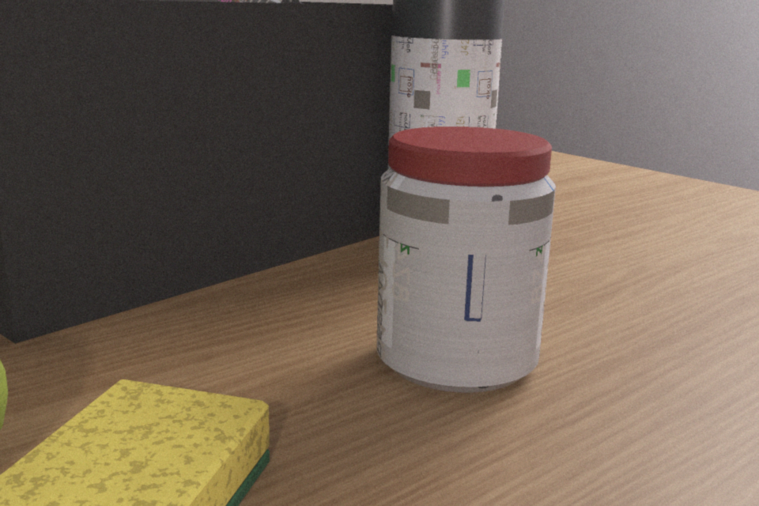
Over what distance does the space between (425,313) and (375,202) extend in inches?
9.88

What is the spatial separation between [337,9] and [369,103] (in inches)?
2.88

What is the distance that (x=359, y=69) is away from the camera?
55.0 cm

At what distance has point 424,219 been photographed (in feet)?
1.12

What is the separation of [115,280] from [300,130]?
0.16 meters

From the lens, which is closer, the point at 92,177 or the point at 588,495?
the point at 588,495

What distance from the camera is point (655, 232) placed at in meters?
0.64

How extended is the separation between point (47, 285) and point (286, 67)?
0.650ft

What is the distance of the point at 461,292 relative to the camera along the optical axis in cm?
34.6

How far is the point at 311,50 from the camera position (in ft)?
1.68

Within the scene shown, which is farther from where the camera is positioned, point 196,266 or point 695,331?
point 196,266

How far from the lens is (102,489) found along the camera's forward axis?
245mm

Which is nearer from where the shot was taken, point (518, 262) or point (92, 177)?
point (518, 262)

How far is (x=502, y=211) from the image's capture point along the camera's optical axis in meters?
0.34

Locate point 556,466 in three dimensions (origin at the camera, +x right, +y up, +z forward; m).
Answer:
(0.070, -0.084, 0.311)

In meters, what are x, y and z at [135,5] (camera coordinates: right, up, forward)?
(-0.128, 0.130, 0.414)

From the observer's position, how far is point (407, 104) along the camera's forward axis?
53.4 cm

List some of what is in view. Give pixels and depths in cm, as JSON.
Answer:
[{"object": "jar", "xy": [463, 255], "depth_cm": 34.1}]
